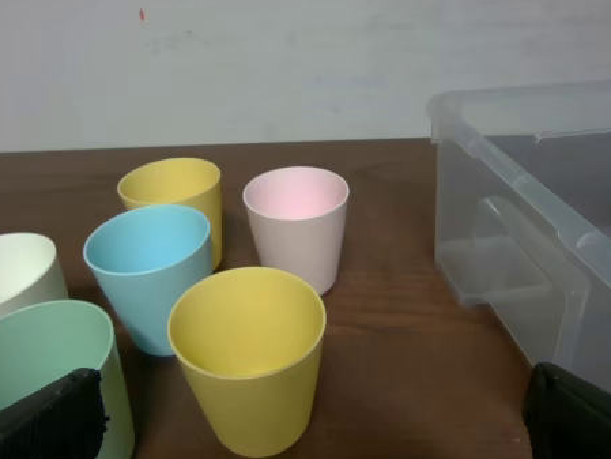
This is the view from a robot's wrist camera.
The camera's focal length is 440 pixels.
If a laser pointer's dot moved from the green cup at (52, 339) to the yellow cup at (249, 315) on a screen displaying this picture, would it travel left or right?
Right
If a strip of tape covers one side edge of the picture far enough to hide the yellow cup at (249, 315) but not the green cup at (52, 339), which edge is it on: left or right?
Right
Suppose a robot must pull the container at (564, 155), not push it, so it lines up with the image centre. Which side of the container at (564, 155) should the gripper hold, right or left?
Left
